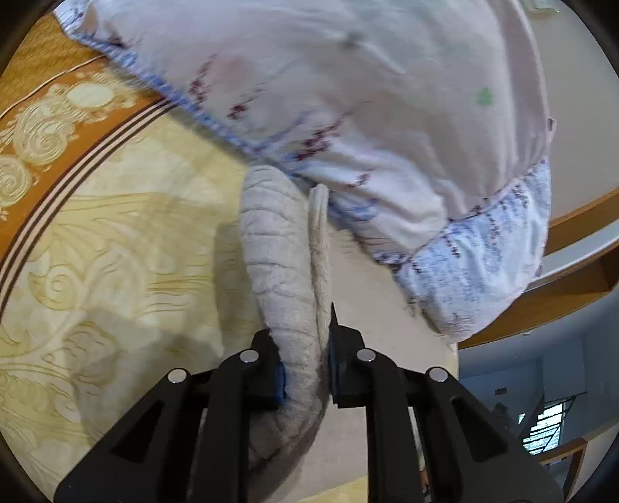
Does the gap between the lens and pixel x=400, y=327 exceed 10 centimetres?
yes

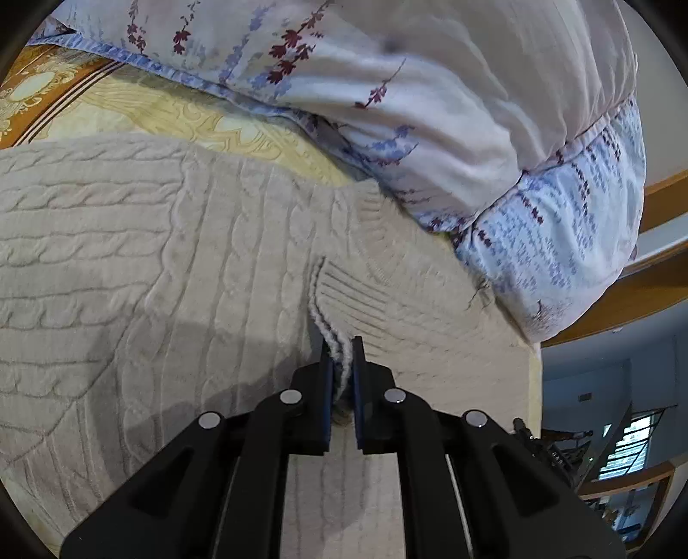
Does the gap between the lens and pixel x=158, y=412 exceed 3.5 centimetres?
yes

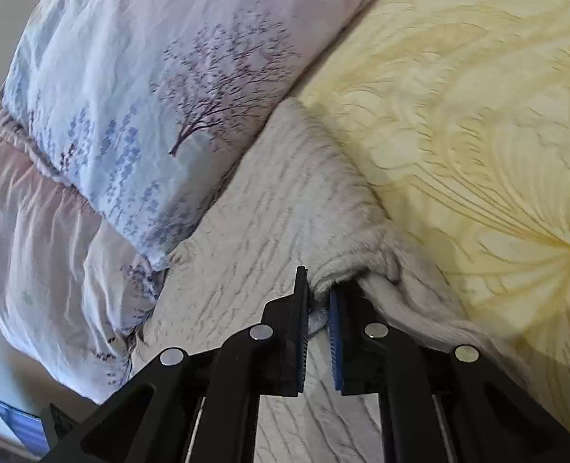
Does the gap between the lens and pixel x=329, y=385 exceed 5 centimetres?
yes

